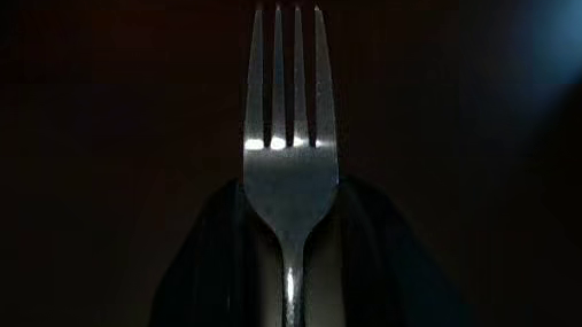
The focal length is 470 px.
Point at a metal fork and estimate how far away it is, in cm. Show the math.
Pixel: (291, 179)
Endpoints: (254, 209), (328, 209)
Apparent size = 328 - 254 = 74 px
Real size ~ 1.6 cm
Distance = focal length * real size / apparent size = 470 * 1.6 / 74 = 10.2 cm
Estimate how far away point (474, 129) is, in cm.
11.5
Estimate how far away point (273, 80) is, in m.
0.115
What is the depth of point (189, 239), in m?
0.088
